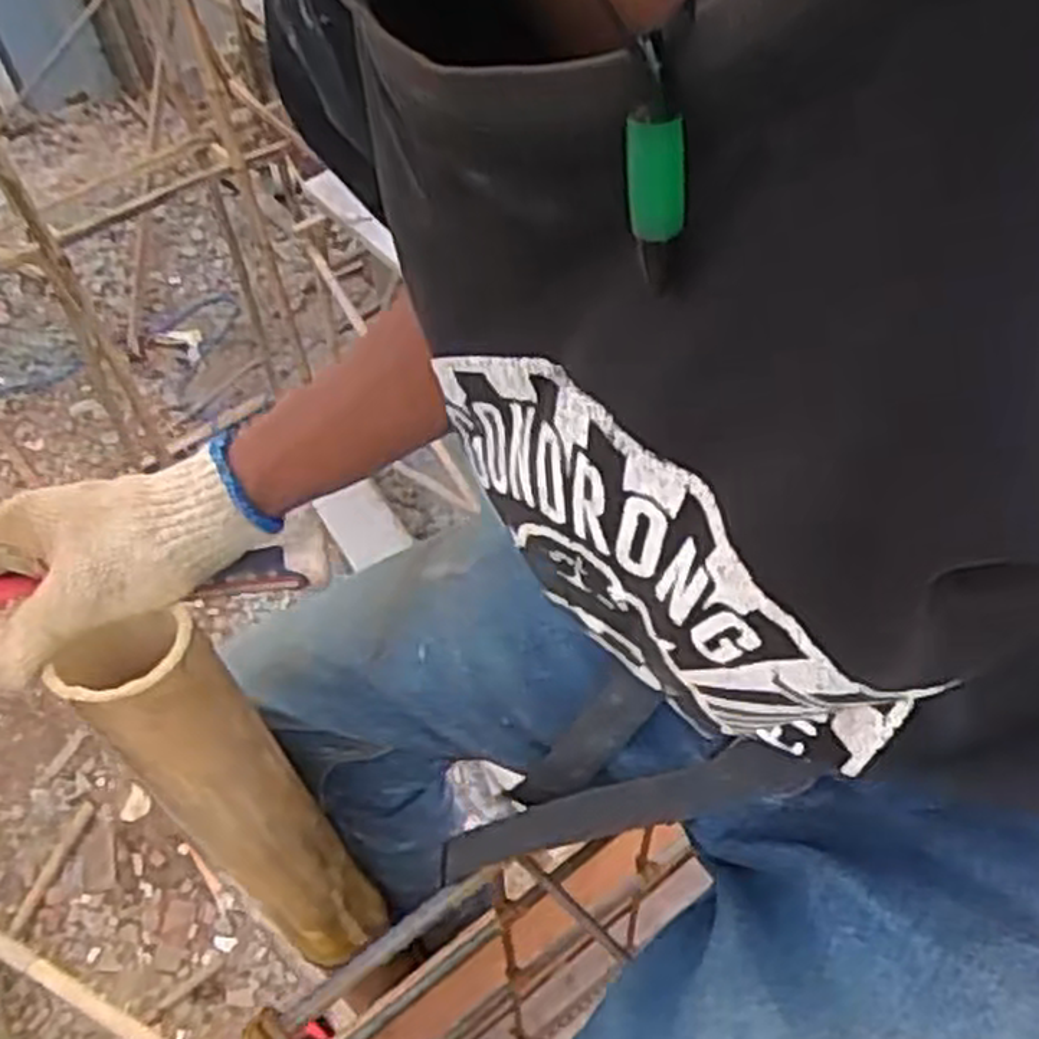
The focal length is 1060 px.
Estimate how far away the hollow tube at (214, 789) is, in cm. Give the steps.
Endpoints: (93, 632), (374, 940)
Actual span ~ 24.3 cm
Span in pixels = sqrt((374 - 93)**2 + (940 - 632)**2) = 417 px
Distance = focal length * actual span / span in pixels = 1060 * 24.3 / 417 = 61.8 cm
